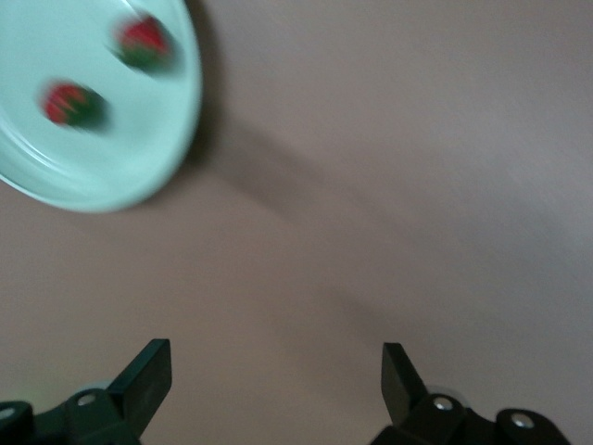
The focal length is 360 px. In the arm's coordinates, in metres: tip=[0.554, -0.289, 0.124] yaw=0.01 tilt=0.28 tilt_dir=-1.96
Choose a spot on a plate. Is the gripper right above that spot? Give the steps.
Plate: at (139, 176)
Spot straight below the gripper: (304, 249)
Offset right in the picture ≈ -0.120 m
Offset up in the picture ≈ 0.061 m
Picture right, in the arm's axes = (cos(yaw), sin(yaw)) = (cos(0.01), sin(0.01)) = (1.000, 0.010)
Picture up, in the arm's axes = (-sin(yaw), cos(yaw)) = (-0.010, 1.000)
Move = offset right * picture right + offset up * picture up = -0.120 * (1.000, 0.010) + 0.061 * (-0.010, 1.000) = (-0.121, 0.060) m
Goal = tip + move = (0.554, -0.289) + (-0.121, 0.060) = (0.433, -0.229) m
Distance to move = sqrt((-0.121)^2 + 0.060^2) = 0.135 m
Lined up (within 0.02 m)? 0.135 >= 0.02, so no
